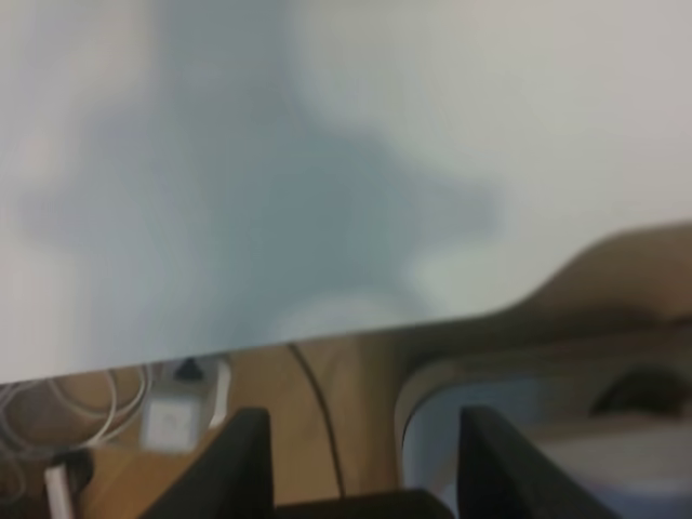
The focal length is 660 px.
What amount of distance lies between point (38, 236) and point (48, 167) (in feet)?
0.097

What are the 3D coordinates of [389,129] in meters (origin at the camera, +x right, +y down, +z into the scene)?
(0.019, -0.052, 0.271)

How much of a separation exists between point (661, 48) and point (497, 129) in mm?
70

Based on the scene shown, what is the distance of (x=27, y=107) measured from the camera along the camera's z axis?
0.272m

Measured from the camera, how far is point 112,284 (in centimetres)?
28.2

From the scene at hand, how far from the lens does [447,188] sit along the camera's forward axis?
274mm

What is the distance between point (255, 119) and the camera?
27.1 centimetres

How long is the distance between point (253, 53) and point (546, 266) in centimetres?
15.0

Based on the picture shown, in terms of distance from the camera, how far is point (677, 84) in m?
0.266

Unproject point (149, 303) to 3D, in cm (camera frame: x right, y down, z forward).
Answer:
(-8.3, 2.0, 28.3)

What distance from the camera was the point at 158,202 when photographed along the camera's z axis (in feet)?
0.908

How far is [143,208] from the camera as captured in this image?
0.277m

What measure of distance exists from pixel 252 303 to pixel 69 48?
0.418ft

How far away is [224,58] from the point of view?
26.8 centimetres

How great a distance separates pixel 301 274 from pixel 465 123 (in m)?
0.092

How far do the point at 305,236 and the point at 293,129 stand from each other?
4.5cm

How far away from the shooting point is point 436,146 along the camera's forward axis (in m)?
0.271

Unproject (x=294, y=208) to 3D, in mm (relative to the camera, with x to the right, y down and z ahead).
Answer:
(-21, -20, 276)
